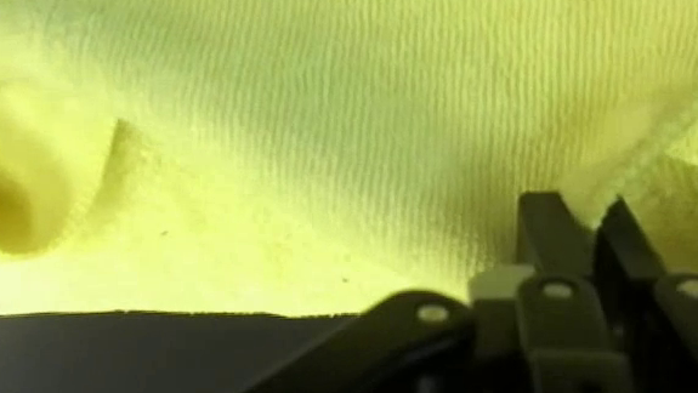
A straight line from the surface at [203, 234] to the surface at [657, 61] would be 0.15 m long.
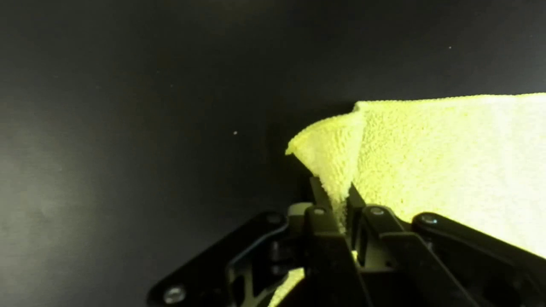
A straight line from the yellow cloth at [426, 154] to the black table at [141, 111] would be 0.16 m long.
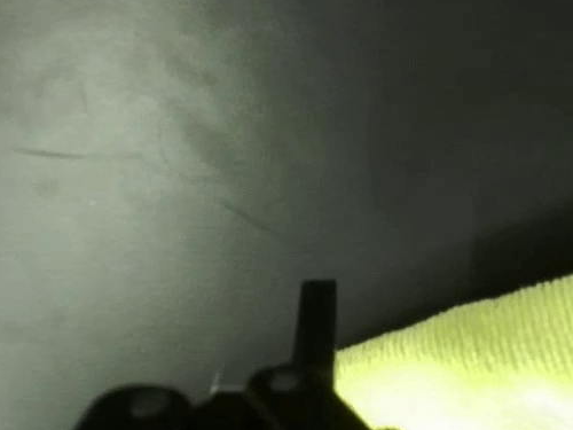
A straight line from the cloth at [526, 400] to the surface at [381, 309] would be 0.04 m long.
